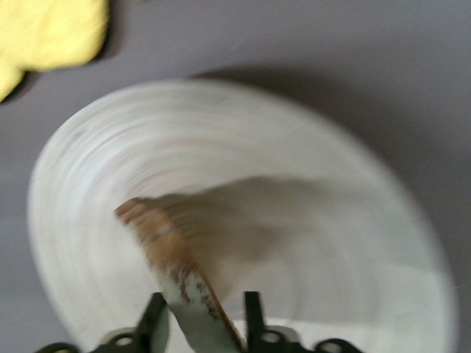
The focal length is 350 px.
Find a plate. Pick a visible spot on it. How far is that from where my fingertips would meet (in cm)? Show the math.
Where the fingertips would meet: pixel (204, 310), depth ≈ 16.4 cm
Plate: pixel (290, 211), depth ≈ 23.6 cm
Ahead = object depth - fingertip depth = 23.6 - 16.4 = 7.2 cm
Right of the fingertips ≈ 5.3 cm
Down from the fingertips ≈ -4.1 cm
Total distance = √(ahead² + right² + down²) = √(7.2² + 5.3² + (-4.1)²) = 9.8 cm
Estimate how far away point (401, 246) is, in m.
0.218
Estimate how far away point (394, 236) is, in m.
0.218
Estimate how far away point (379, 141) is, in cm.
20.0
